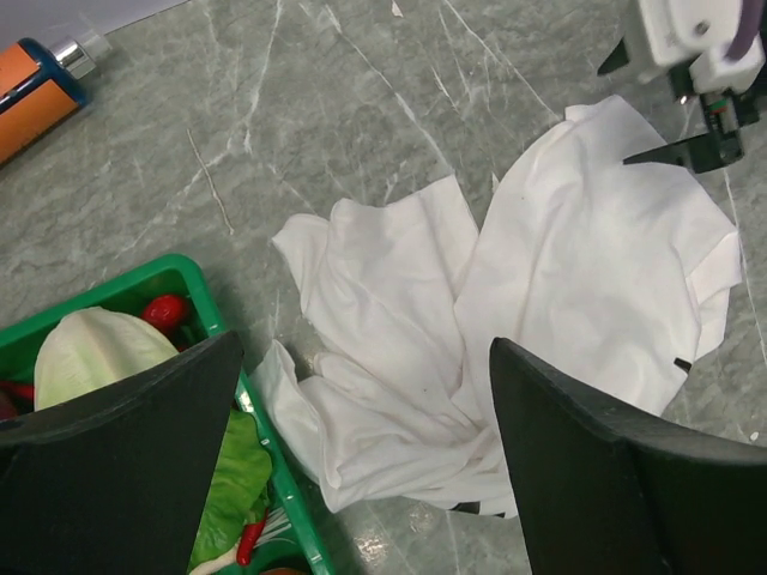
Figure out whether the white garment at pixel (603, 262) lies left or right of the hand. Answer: Right.
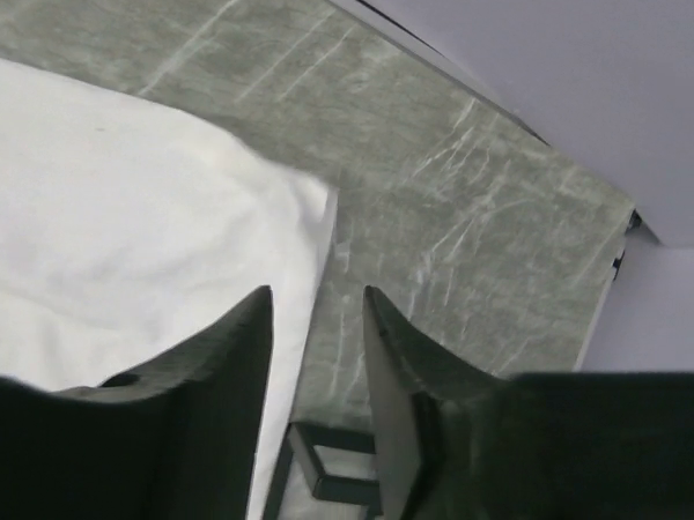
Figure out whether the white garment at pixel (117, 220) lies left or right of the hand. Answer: Left.
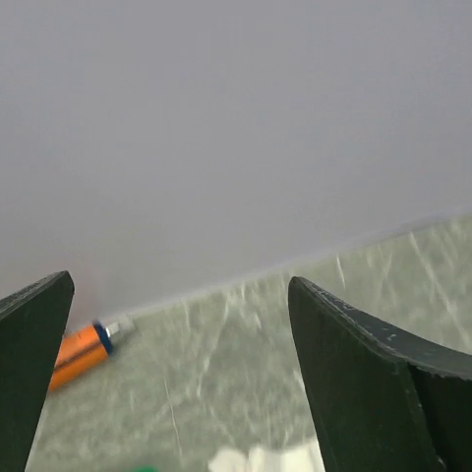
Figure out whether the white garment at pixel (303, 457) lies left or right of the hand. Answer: Right.
